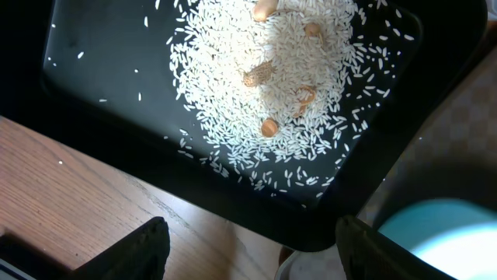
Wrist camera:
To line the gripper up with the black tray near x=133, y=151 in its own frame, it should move 89 mm to the left and 20 mm down.
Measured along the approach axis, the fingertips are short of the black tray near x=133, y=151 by 99 mm.
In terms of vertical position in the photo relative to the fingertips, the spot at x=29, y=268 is further down.
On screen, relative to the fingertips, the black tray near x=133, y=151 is higher.
